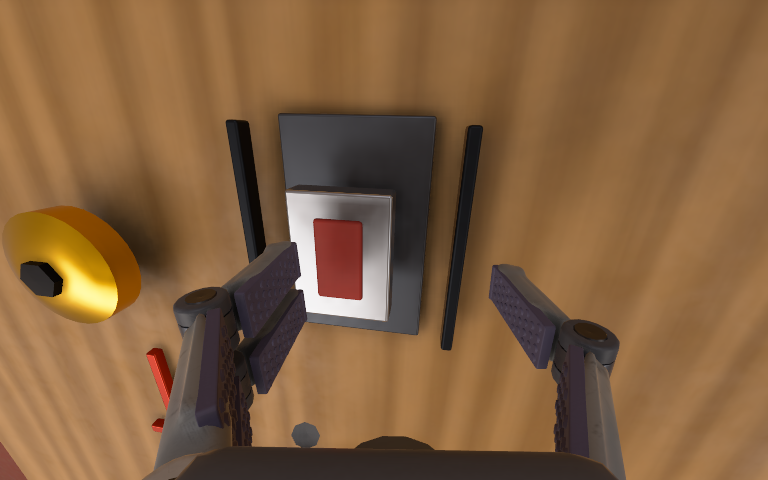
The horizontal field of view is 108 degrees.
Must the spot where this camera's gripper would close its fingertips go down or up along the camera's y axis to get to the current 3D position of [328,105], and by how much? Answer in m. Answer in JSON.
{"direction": "up", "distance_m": 0.110}

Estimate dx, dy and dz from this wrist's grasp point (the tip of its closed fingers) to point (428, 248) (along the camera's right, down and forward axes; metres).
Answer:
(0.027, -0.018, 0.071)

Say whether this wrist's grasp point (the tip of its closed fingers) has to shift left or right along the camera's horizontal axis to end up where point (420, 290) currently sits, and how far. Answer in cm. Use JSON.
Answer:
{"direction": "right", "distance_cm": 2.2}

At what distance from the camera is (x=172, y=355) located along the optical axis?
11.22 inches

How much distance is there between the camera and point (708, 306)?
18.7 cm

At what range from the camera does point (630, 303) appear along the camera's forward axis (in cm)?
19.4

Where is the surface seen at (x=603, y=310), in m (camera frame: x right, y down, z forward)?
(0.157, 0.050, 0.199)

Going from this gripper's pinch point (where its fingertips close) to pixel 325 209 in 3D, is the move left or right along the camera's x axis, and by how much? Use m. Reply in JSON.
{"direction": "left", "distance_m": 0.037}

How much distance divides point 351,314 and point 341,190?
77 mm

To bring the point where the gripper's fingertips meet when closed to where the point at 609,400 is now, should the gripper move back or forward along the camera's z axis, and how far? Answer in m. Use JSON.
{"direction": "back", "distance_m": 0.061}

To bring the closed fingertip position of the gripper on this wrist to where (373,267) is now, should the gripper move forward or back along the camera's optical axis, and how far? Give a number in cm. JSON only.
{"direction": "forward", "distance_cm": 2.9}

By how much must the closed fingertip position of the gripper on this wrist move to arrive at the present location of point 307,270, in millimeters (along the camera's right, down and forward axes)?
(-51, -6, 36)

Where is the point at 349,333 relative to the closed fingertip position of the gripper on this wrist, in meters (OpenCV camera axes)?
(-0.035, 0.057, 0.110)

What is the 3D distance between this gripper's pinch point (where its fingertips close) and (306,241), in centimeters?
6.3

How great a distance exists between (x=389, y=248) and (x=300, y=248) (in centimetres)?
5.2

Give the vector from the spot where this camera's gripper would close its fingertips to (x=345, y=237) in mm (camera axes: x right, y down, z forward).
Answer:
(-26, -26, 23)

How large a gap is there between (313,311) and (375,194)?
8.6 centimetres

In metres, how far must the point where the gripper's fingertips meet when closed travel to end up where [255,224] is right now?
0.115

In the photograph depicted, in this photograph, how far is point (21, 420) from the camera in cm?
37.8

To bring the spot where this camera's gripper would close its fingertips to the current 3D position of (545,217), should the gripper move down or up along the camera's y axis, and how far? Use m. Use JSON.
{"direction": "up", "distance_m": 0.039}
